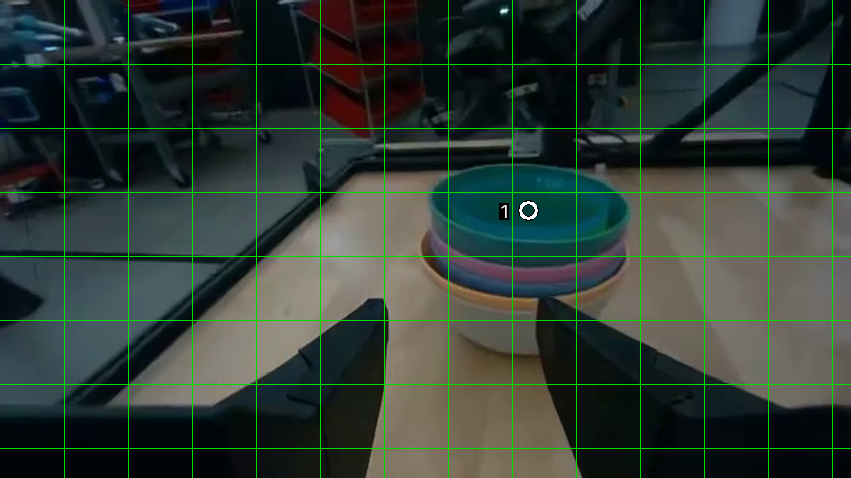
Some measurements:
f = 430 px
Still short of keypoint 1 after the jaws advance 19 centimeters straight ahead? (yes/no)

Yes.

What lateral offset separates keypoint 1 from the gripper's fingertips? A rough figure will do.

Something like 8 centimeters right.

